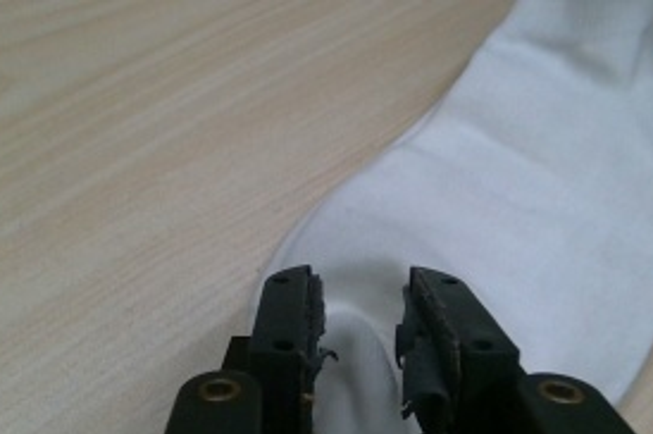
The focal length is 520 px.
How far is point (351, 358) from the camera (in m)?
0.104
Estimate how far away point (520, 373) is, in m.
0.073
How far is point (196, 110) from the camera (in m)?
0.158
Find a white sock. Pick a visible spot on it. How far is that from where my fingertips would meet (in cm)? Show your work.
Where the fingertips would meet: pixel (361, 320), depth ~ 11.4 cm
White sock: pixel (549, 191), depth ~ 15.1 cm
Ahead = object depth - fingertip depth = 15.1 - 11.4 = 3.7 cm
Right of the fingertips ~ 5.8 cm
Down from the fingertips ~ -3.5 cm
Straight-line distance = sqrt(ahead**2 + right**2 + down**2) = sqrt(3.7**2 + 5.8**2 + (-3.5)**2) = 7.7 cm
